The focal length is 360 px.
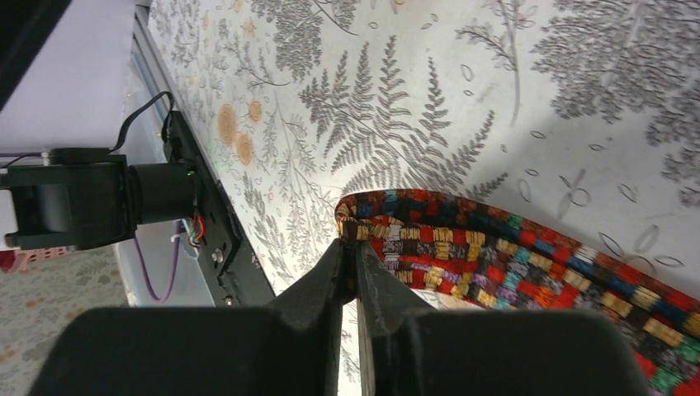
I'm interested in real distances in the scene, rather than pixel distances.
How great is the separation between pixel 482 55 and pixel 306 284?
128mm

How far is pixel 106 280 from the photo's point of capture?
195.6 cm

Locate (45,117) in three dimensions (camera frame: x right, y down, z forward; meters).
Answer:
(-0.483, -0.133, 0.554)

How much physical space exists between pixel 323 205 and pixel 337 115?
0.205 feet

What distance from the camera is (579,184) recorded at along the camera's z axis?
13.6cm

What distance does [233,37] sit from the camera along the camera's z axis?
314mm

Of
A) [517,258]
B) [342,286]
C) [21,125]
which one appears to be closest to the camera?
[342,286]

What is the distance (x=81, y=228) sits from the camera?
29.3cm

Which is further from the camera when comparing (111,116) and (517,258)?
(111,116)

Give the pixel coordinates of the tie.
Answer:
(512, 247)

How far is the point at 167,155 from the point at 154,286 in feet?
0.92

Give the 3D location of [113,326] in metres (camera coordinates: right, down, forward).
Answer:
(-0.022, 0.011, 0.032)

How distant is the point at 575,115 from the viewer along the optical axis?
134 mm

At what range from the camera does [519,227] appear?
150mm

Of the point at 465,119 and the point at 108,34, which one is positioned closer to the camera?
the point at 465,119

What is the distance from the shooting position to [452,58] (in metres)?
0.17

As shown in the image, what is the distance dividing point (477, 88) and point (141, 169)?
0.33m

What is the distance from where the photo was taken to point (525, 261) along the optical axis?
0.15 metres
